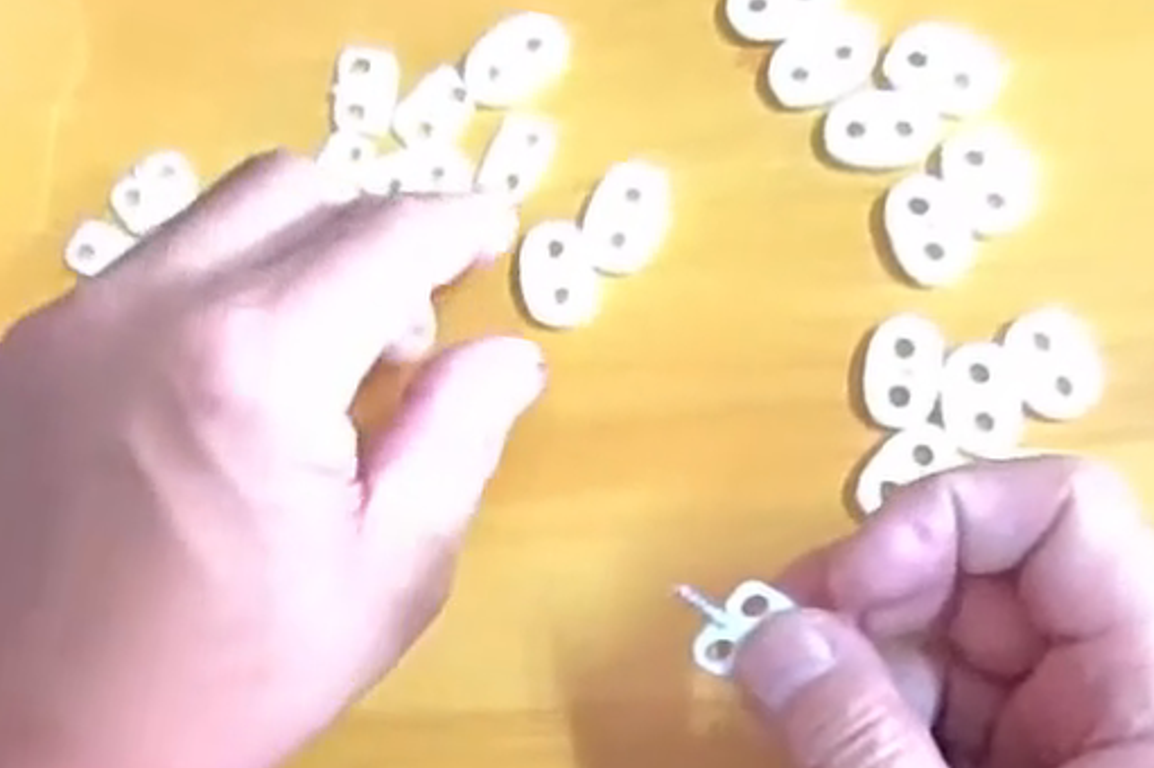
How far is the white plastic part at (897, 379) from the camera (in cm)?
32.1
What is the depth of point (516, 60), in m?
0.334
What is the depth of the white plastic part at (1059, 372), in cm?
31.6
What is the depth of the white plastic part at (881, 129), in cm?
32.4
